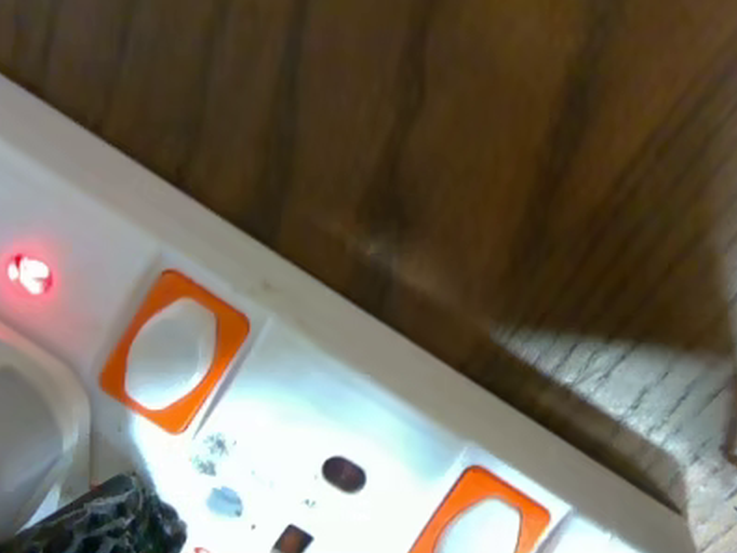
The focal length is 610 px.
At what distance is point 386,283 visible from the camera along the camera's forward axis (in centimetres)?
10.2

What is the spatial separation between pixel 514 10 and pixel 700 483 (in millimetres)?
84

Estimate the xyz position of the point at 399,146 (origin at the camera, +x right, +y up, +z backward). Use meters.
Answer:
(0.005, 0.020, -0.093)

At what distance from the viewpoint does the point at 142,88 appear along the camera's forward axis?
10.1cm

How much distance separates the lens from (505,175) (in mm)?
90

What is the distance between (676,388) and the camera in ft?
0.310

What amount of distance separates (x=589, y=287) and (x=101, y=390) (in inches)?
2.97

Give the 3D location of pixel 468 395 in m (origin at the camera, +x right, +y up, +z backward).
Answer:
(0.016, -0.019, -0.097)

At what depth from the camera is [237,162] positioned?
101mm

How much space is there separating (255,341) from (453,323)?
0.033 m

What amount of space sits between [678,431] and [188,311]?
0.266 ft

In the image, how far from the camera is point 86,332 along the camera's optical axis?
0.091 meters

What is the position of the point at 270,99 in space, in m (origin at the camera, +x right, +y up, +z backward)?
(-0.015, 0.027, -0.096)

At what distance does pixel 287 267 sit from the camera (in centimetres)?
10.2

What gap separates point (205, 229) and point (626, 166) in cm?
6.5

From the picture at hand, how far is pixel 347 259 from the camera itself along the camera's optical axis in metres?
0.102

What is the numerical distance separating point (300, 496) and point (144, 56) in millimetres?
72

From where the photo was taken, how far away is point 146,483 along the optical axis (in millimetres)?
96

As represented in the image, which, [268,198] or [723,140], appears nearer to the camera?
[723,140]
